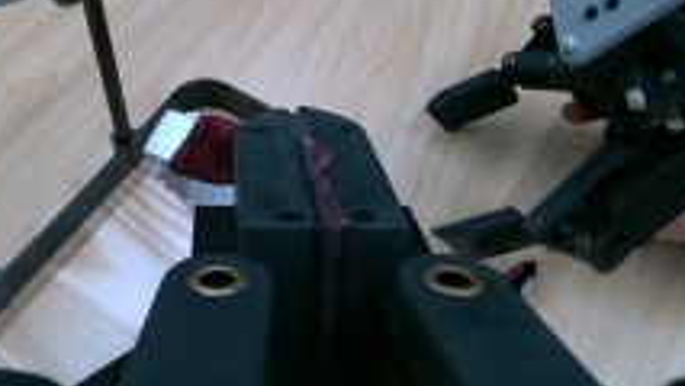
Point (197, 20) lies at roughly 0.408 meters from the camera.
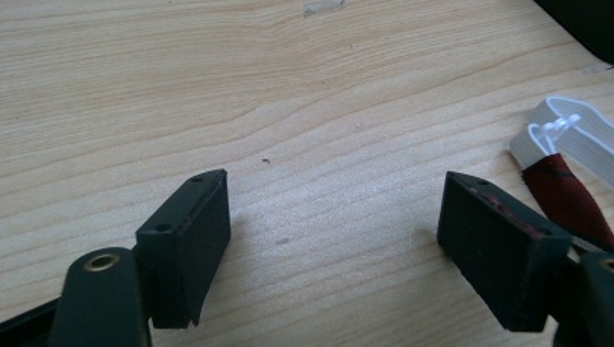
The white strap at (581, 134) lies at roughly 0.113 meters from the camera.
